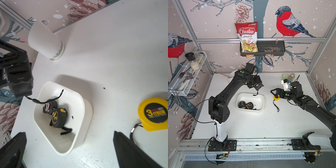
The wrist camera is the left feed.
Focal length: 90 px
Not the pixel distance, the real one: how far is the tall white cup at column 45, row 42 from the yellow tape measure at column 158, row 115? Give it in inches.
roughly 16.8in

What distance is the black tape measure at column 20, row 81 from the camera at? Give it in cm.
Looks like 12.6cm.

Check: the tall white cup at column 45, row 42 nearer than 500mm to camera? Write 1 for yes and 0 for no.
1

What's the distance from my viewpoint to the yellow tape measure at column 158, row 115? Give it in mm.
I'd estimate 202mm.

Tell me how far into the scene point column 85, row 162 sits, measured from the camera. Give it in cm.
Somewhere near 26.8cm.

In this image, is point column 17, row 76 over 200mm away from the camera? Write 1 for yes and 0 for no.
0

